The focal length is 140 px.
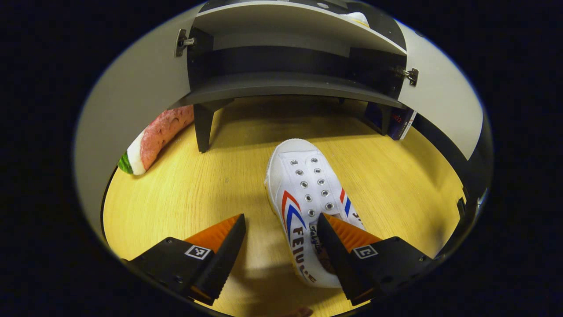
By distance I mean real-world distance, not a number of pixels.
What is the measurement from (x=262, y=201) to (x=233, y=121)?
236 millimetres

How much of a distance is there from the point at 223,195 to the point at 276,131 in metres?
0.179

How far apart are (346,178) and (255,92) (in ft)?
0.644

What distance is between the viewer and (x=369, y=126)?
34.0 cm

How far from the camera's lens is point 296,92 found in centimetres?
17.4

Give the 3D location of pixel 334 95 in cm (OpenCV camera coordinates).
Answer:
(8.3, -11.3, 18.5)

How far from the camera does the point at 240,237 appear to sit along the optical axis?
0.118 m

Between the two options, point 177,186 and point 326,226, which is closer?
point 326,226

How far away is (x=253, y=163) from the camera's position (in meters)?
0.221

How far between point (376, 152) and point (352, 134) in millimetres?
74

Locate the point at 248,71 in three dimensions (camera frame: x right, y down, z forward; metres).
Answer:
(-0.100, -0.309, 0.345)

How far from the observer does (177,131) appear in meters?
0.258

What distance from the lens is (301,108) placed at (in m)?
0.384

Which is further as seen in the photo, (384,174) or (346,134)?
(346,134)

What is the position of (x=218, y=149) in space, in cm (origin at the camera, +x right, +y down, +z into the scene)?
(-11.6, -2.3, 24.3)

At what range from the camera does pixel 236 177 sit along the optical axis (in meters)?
0.200

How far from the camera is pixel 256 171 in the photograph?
0.691 ft

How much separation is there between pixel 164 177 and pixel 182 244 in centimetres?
18.6

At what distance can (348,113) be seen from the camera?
38.5 centimetres

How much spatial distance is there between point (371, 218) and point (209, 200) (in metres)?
0.229

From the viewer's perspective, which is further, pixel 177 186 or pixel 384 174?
pixel 384 174

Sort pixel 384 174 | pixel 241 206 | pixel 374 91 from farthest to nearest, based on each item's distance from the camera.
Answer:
pixel 374 91
pixel 384 174
pixel 241 206

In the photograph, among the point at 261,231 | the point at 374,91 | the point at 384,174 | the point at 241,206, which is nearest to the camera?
the point at 261,231
